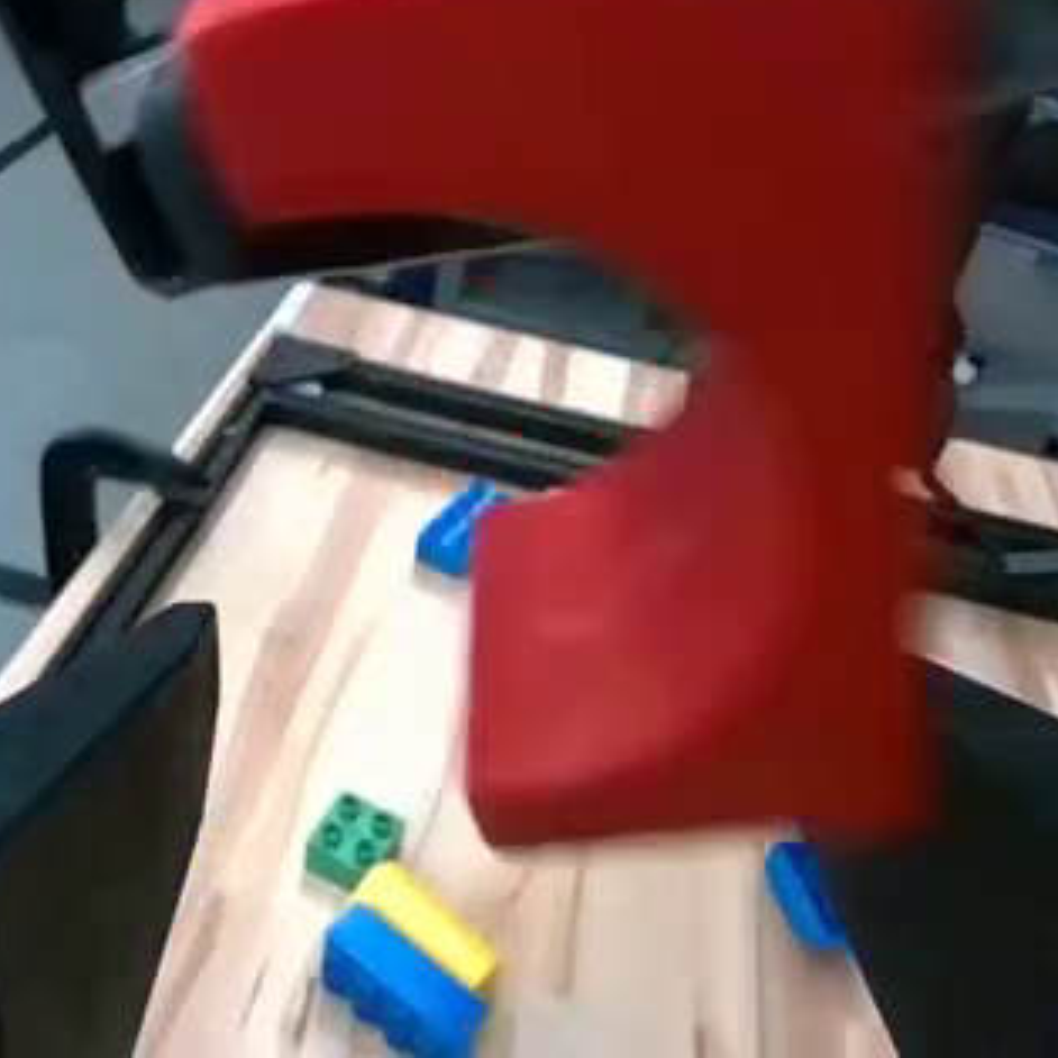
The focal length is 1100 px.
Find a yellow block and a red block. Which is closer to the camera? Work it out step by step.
Yellow block: at (392, 891), depth ≈ 43.4 cm
Red block: at (594, 45), depth ≈ 4.9 cm
Comparison: 4.9 < 43.4
Closer: red block
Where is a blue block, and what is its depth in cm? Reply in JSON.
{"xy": [443, 540], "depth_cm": 62.6}
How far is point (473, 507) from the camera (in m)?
0.653
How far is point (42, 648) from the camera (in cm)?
53.2
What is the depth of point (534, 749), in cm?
7.8
